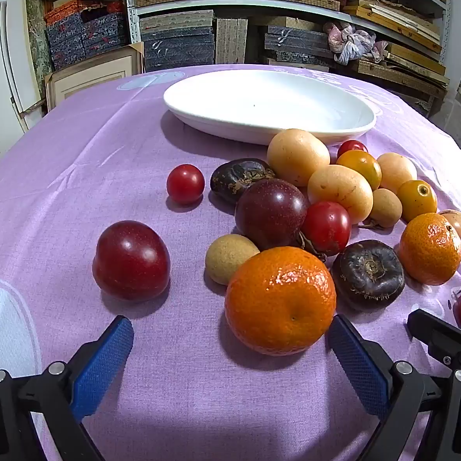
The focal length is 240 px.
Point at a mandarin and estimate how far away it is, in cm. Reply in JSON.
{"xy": [279, 300], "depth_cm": 8.3}
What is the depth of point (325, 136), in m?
0.171
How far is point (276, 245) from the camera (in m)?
0.121
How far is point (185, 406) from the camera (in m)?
0.091
